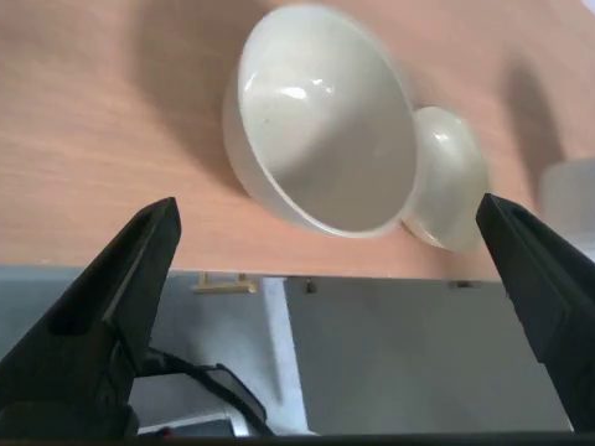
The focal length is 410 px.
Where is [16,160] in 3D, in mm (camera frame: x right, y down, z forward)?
(-141, -31, 204)

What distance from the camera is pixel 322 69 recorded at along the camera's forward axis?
29.3 cm

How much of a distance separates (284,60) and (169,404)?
67.9 centimetres

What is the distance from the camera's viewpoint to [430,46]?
0.468m

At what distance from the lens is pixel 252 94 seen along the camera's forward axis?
0.282 meters

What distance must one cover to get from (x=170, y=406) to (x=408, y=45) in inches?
27.79

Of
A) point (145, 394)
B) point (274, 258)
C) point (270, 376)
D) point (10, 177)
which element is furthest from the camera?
point (270, 376)

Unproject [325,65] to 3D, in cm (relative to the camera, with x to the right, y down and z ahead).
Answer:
(2.0, -11.3, 29.0)

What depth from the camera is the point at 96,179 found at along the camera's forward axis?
225mm

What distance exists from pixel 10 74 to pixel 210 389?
27.47 inches

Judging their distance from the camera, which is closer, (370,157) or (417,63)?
(370,157)

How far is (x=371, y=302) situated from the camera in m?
0.838

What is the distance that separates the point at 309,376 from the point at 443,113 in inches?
30.90

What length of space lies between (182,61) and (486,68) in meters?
0.439

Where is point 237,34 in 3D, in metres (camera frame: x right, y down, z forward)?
(-0.045, -0.141, 0.303)

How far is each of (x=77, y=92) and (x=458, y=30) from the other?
47.1 centimetres

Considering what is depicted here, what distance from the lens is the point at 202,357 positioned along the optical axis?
97.0 cm

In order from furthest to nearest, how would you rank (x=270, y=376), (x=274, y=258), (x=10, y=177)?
(x=270, y=376), (x=274, y=258), (x=10, y=177)

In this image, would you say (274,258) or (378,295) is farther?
(378,295)

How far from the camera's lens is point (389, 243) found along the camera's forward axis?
359 millimetres

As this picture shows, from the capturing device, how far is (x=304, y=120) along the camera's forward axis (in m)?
0.305

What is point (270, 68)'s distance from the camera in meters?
0.280

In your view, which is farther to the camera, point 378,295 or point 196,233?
point 378,295
